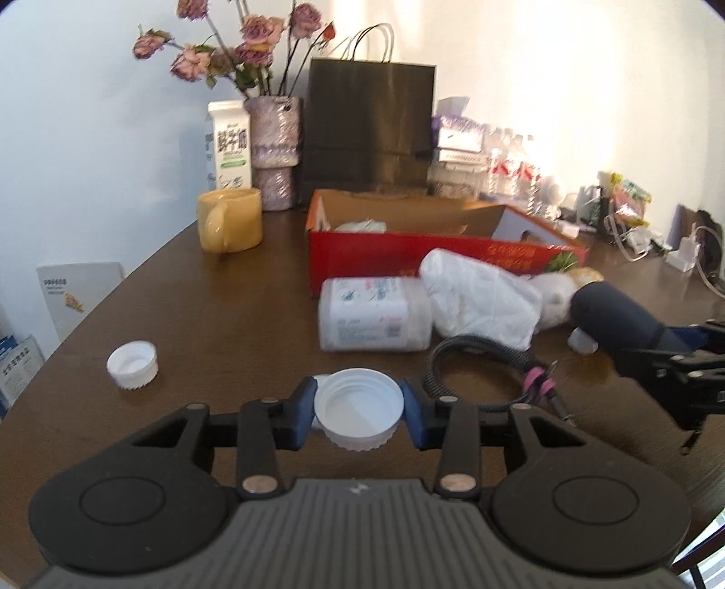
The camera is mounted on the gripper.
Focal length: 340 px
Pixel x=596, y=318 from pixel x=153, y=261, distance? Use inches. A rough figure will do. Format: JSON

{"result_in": 20}

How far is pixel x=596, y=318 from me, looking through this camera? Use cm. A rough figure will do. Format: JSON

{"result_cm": 19}

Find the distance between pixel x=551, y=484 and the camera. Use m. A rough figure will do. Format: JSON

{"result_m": 0.05}

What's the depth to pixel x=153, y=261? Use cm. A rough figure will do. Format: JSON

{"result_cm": 41}

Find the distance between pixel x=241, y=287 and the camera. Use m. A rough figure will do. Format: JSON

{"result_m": 0.36}

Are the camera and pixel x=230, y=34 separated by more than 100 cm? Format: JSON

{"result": false}

